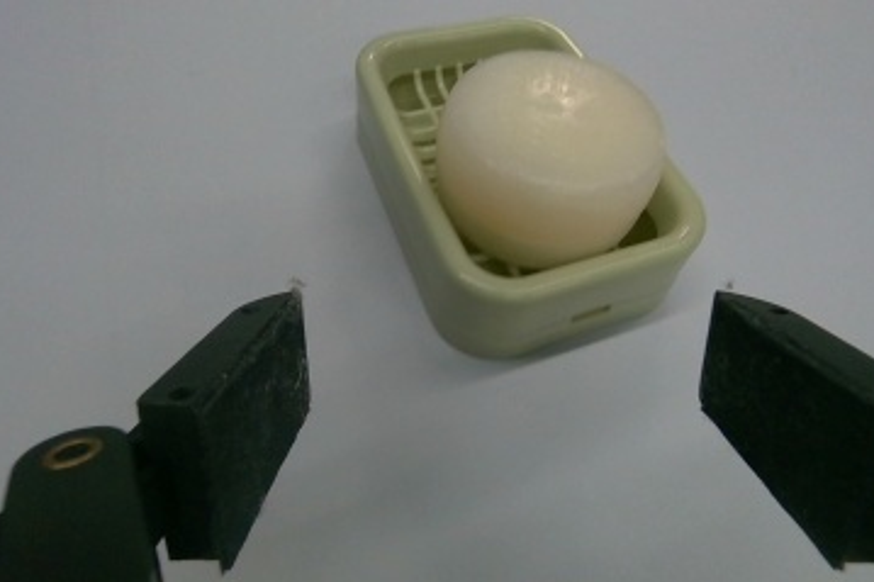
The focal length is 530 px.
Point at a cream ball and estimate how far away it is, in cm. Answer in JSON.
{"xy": [548, 132], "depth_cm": 14.1}
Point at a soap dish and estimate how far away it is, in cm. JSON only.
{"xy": [502, 310], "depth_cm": 14.4}
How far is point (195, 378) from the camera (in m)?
0.070
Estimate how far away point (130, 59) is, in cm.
22.7
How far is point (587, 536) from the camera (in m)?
0.138
